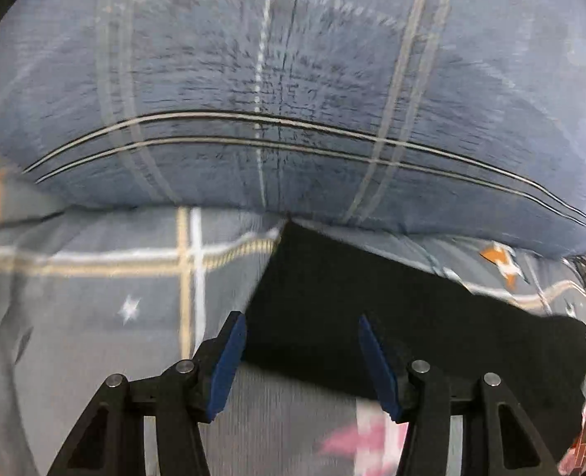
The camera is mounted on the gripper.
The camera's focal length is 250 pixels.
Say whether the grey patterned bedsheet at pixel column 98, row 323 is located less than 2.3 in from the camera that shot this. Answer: nope
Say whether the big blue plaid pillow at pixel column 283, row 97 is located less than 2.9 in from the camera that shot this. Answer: nope
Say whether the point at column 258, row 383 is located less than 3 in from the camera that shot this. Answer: nope
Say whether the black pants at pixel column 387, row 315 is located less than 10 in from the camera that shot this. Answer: yep
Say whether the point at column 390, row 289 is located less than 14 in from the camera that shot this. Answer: yep
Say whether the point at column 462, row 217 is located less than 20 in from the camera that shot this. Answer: yep
